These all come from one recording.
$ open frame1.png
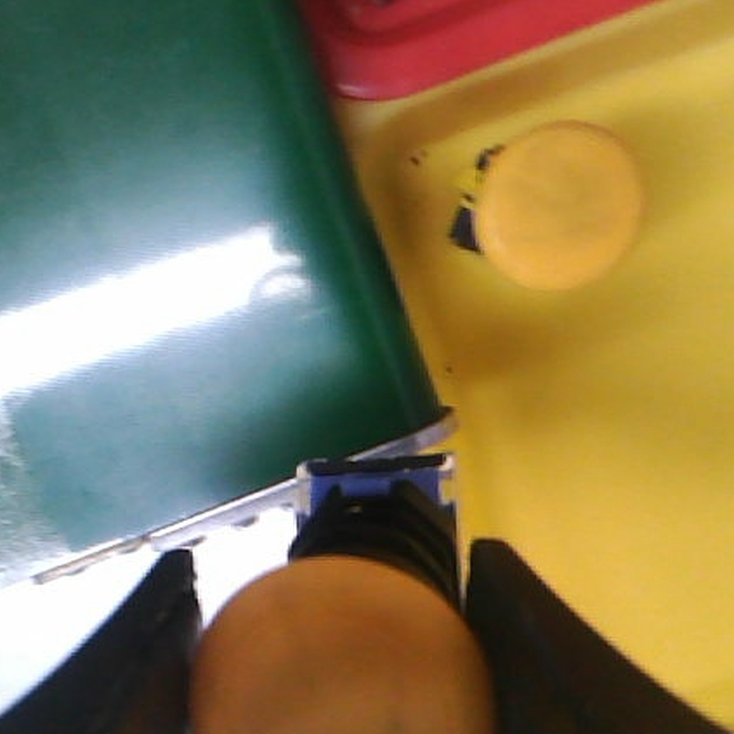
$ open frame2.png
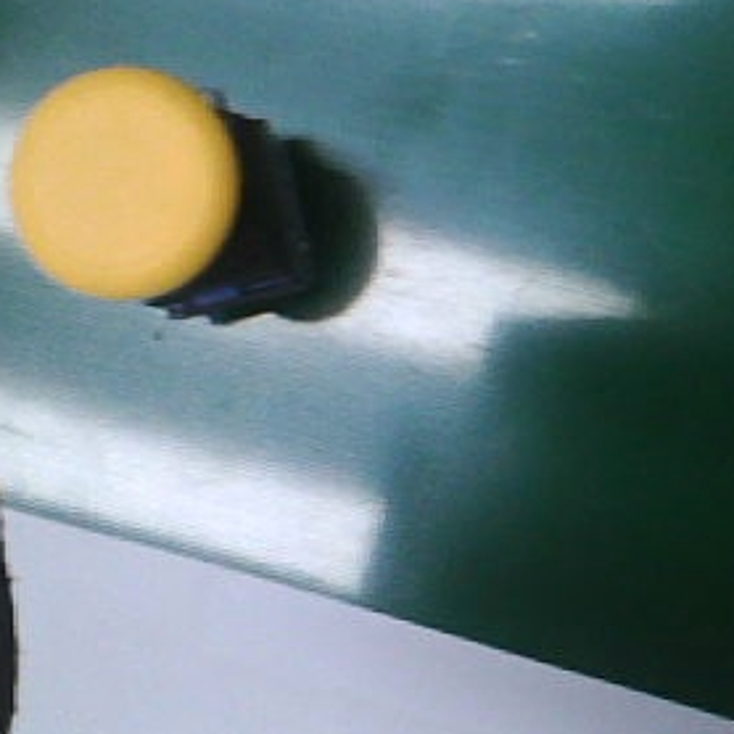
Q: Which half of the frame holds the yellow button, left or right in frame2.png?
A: left
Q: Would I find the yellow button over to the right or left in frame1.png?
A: right
